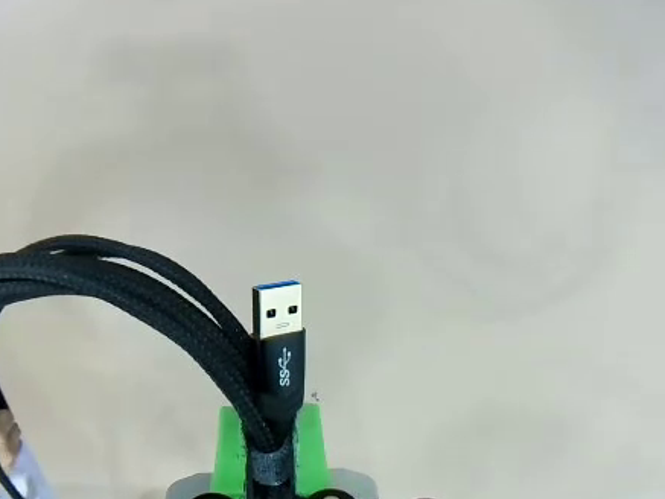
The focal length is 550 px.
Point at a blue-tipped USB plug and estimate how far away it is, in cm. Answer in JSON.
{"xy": [279, 330], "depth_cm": 13.0}
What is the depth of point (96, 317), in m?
0.415
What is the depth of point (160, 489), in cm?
46.5
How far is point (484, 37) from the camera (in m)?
0.269
